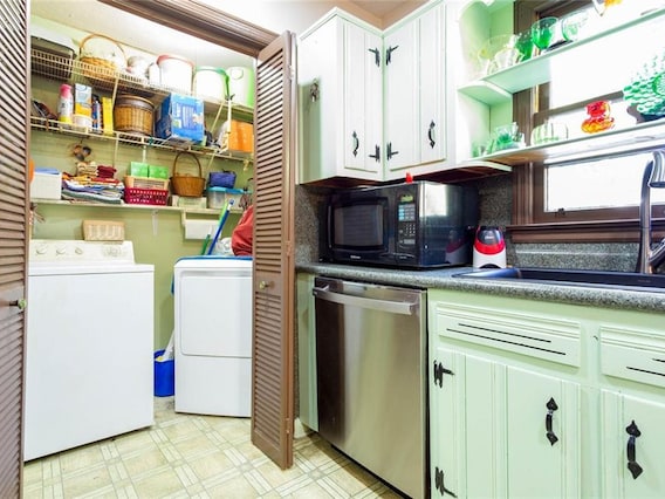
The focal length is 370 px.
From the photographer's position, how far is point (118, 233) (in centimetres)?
251

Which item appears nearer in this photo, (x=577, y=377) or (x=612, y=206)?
(x=577, y=377)

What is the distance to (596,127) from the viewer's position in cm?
138

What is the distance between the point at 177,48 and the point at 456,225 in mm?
2390

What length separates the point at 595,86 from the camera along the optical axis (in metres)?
1.59

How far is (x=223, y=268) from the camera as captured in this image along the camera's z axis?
2.15 metres

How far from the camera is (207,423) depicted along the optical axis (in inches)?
83.1

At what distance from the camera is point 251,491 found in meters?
1.53

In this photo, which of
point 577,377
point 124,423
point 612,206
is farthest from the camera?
point 124,423

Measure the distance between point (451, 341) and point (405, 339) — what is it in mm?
173

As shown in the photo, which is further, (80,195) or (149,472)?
(80,195)

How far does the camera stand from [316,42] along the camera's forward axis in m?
1.87

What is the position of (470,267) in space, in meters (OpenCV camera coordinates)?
(0.64, 0.08, 1.73)

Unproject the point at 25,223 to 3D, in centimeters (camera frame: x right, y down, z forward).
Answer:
(-111, -9, 127)

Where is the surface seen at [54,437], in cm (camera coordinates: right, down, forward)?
(-134, 90, 170)

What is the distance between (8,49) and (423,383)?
1763 mm

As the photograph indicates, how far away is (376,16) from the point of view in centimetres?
269

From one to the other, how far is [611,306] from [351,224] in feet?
3.74

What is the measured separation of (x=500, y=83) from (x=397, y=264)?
927mm

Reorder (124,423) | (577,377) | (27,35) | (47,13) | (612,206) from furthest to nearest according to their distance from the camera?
(47,13) > (124,423) > (612,206) > (27,35) > (577,377)

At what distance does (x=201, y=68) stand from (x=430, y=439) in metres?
2.73

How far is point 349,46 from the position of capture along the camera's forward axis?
182 centimetres

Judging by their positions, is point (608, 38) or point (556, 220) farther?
point (556, 220)
